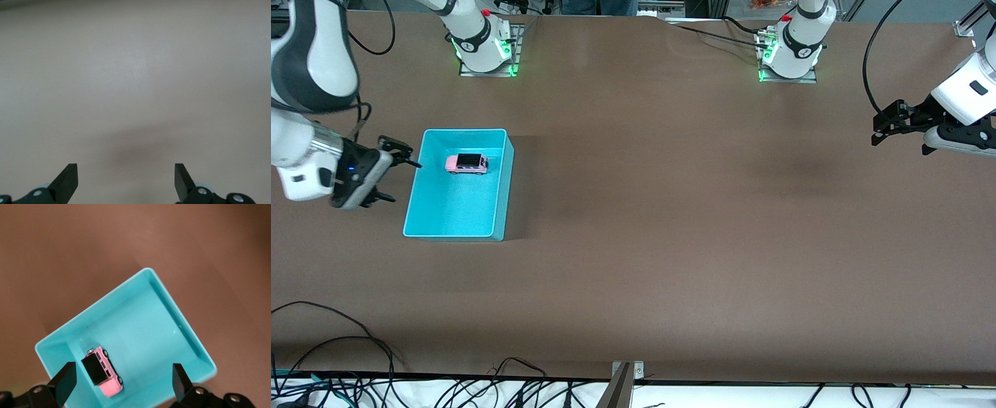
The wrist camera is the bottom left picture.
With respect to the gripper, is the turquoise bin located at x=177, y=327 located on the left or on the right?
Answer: Right
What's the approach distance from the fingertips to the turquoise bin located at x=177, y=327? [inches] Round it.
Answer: Roughly 9in
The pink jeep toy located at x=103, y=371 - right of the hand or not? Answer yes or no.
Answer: No
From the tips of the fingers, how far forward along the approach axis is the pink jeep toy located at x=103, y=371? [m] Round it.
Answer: Roughly 0.21m
